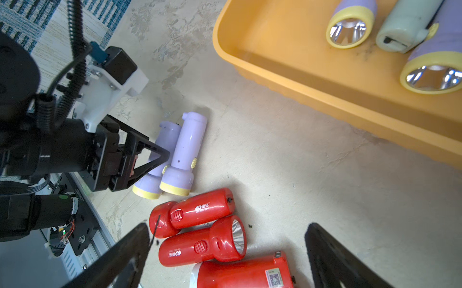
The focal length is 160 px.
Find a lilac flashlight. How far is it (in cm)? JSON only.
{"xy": [178, 176], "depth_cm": 23.7}
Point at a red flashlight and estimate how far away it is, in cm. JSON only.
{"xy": [219, 242], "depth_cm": 19.0}
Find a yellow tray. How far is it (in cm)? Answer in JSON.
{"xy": [268, 34], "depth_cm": 26.9}
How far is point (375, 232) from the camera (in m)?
0.171
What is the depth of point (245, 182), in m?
0.236
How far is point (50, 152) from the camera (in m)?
0.154
